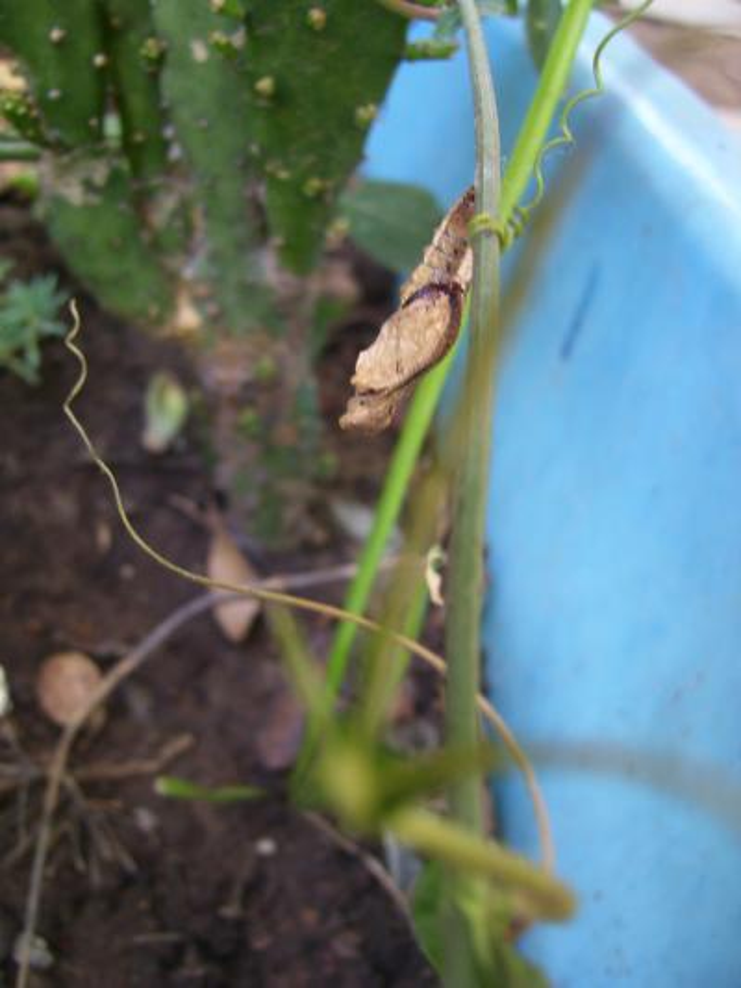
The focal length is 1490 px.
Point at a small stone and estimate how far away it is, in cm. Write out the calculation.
Pixel: (67, 686)
Edge pixels: (50, 720), (82, 653)
Apparent size = sqrt((82 - 50)**2 + (720 - 653)**2) = 74 px
Real size ~ 1.3 cm
Distance = focal length * real size / apparent size = 1490 * 1.3 / 74 = 26.2 cm
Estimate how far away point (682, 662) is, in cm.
20.4
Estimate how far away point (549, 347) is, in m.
0.276
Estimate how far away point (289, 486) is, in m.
0.293
